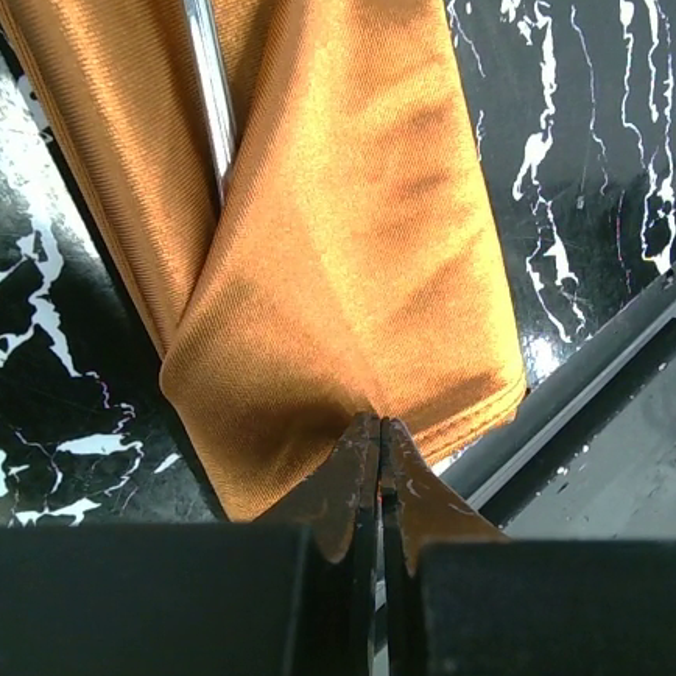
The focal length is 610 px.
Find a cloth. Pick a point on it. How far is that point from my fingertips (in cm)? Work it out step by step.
Where the fingertips would meet: pixel (383, 432), depth ≈ 14.9 cm
Cloth: pixel (343, 292), depth ≈ 13.6 cm
Forward = object depth − fingertip depth = 13.6 − 14.9 = -1.3 cm
Right of the fingertips ≈ -0.9 cm
Down from the fingertips ≈ -3.3 cm
Total distance = √(forward² + right² + down²) = √((-1.3)² + (-0.9)² + (-3.3)²) = 3.7 cm
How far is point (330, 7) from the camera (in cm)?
11.8
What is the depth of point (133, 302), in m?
0.124
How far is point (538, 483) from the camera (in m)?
0.238
